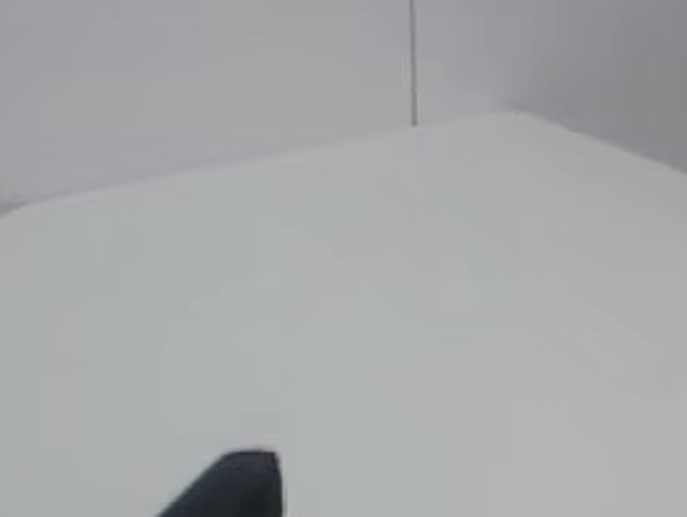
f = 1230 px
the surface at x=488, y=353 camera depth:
24.5 in
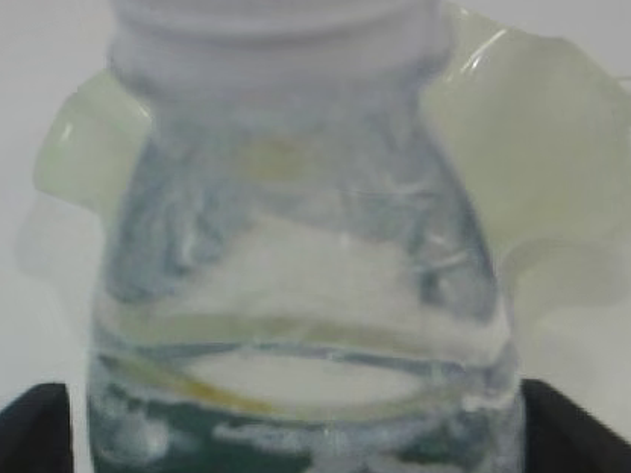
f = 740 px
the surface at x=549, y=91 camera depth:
12.4 in
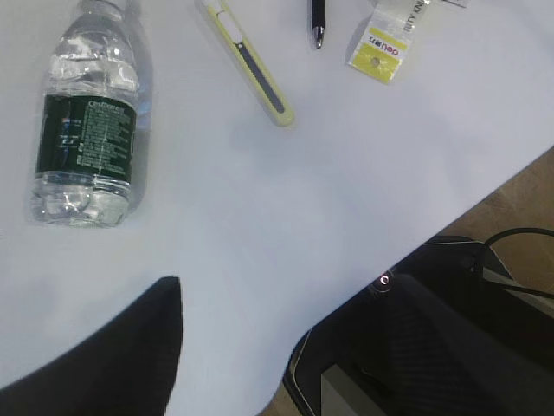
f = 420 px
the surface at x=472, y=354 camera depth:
3.1 in
